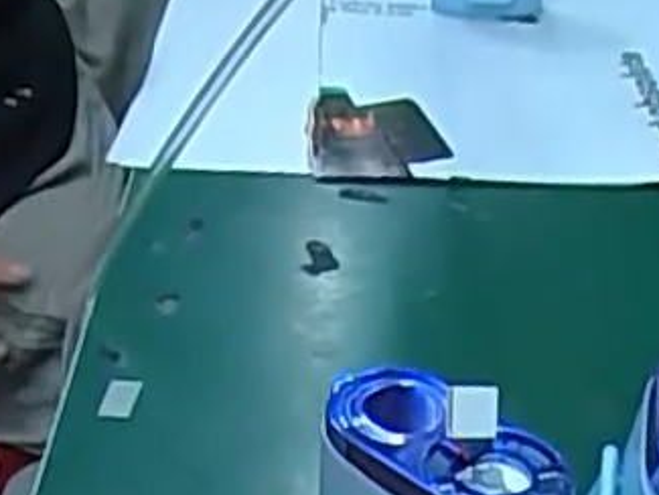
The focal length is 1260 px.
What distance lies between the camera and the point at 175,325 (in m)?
0.492

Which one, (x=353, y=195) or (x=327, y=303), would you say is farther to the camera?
(x=353, y=195)

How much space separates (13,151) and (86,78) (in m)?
0.182

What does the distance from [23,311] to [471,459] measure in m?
0.534

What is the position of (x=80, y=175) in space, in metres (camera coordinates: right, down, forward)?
(-0.174, -0.050, 0.877)

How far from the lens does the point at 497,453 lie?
30.3 cm

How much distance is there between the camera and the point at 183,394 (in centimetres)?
45.3

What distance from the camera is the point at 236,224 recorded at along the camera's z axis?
555 mm

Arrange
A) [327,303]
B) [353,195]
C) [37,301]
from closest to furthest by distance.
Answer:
1. [327,303]
2. [353,195]
3. [37,301]

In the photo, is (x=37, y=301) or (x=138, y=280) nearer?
(x=138, y=280)

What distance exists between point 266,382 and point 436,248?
13.0cm

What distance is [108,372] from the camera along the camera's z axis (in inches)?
17.97

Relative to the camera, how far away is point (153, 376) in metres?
0.458

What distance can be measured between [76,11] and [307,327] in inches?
25.22

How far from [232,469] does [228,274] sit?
114mm

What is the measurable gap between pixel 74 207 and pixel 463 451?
591 mm

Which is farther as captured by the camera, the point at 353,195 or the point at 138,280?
the point at 353,195

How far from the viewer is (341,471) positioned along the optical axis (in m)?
0.308

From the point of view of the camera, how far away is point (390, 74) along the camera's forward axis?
31.83 inches

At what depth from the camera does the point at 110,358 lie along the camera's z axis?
467 mm

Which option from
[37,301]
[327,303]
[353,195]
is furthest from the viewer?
[37,301]

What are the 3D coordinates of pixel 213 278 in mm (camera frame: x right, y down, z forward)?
(-47, 13, 509)

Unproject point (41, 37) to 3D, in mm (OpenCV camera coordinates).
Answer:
(-210, -152, 919)
